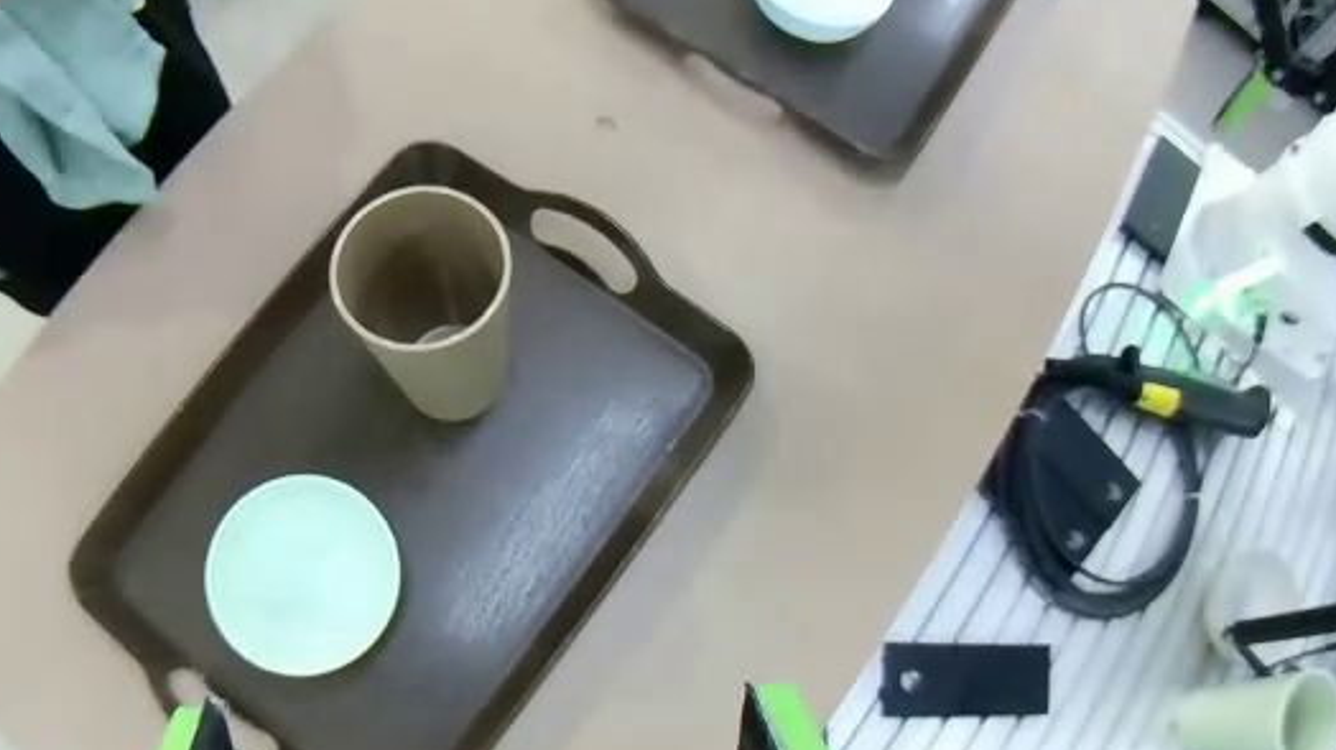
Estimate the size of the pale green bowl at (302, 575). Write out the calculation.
Actual span ≈ 11.6 cm
Edges: (303, 475), (303, 677)
Span in pixels = 677 − 475 = 202 px
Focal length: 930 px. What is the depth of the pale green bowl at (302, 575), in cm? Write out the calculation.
Distance from the camera = focal length × actual span ÷ span in pixels = 930 × 11.6 ÷ 202 = 53.4 cm
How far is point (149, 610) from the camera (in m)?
0.557
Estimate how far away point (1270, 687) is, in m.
0.558
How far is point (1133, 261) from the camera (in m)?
0.789
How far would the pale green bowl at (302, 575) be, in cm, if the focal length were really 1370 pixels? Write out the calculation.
Distance from the camera = focal length × actual span ÷ span in pixels = 1370 × 11.6 ÷ 202 = 78.7 cm
